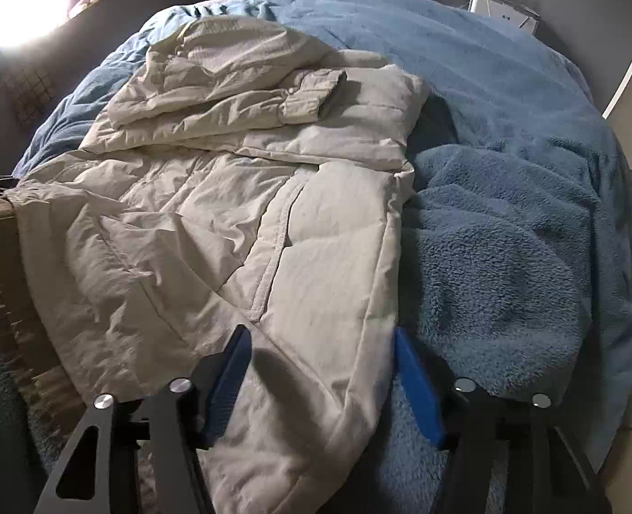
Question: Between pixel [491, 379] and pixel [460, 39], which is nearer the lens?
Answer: Between pixel [460, 39] and pixel [491, 379], the lens is nearest to pixel [491, 379].

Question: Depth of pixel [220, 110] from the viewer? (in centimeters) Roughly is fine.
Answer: Measured from the camera, pixel [220, 110] is 30 cm away.

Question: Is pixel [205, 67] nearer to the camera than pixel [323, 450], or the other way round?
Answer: Between pixel [205, 67] and pixel [323, 450], the nearer to the camera turns out to be pixel [323, 450].

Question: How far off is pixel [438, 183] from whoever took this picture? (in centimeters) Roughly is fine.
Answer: From where the picture was taken, pixel [438, 183] is about 24 cm away.

